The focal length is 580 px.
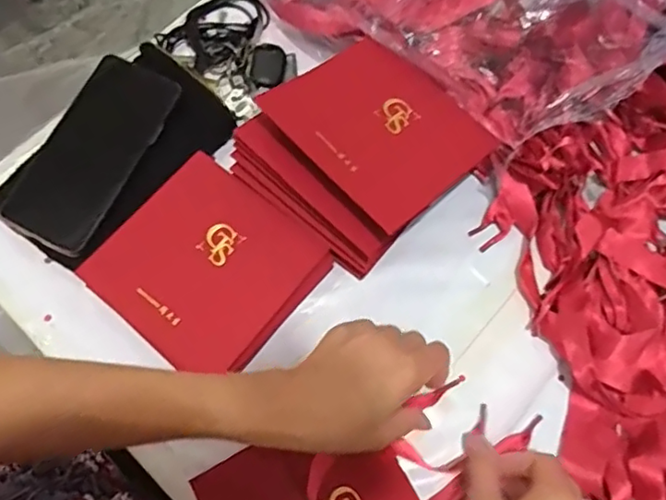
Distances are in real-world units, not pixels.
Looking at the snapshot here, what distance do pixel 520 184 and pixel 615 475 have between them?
226 mm

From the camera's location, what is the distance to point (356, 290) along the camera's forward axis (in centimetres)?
47.1

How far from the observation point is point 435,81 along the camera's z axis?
46.4cm

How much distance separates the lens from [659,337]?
441mm

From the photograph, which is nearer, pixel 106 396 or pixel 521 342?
pixel 106 396

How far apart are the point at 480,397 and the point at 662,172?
9.09 inches

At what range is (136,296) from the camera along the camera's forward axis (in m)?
0.435

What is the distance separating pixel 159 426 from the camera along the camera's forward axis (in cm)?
34.2

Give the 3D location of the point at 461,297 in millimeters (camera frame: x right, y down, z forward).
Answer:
(104, 38, 468)

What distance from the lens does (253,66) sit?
0.522 m

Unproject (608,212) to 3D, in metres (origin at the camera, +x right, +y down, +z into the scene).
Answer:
(0.227, -0.031, 0.480)

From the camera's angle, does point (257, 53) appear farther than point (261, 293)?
Yes

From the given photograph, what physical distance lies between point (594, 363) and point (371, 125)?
23.6cm

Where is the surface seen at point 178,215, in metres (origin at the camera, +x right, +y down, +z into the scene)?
(-0.121, -0.027, 0.456)

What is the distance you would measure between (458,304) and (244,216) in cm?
18.5

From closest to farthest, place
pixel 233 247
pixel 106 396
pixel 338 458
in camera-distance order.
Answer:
pixel 106 396, pixel 338 458, pixel 233 247

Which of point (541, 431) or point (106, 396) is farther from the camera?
point (541, 431)

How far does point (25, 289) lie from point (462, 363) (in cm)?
35.5

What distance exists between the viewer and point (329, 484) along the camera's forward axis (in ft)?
1.338

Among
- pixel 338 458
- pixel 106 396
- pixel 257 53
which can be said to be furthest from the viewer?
pixel 257 53

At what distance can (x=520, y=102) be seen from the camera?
0.450m

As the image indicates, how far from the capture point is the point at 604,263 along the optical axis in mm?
445

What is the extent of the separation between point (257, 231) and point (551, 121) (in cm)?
24.3
